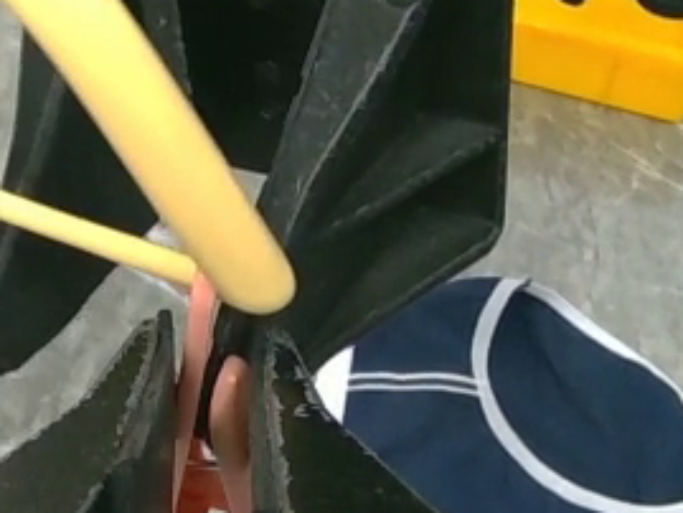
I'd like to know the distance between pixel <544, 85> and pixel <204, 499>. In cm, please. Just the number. 54.3
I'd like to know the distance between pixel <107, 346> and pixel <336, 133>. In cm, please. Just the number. 40.1
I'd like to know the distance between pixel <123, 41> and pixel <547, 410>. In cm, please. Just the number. 43.8
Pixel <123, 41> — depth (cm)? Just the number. 10.8
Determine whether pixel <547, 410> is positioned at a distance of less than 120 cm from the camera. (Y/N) Y
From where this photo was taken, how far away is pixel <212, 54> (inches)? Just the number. 8.2
